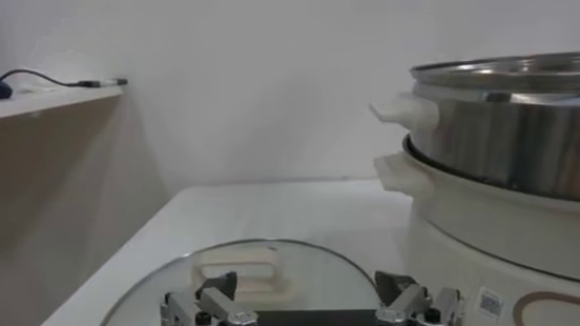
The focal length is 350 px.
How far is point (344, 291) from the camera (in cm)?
37.0
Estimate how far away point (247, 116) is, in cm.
66.0
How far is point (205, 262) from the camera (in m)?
0.321
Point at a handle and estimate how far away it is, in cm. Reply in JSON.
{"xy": [404, 178], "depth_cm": 30.6}
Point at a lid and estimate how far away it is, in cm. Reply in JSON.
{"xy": [539, 76], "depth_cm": 19.8}
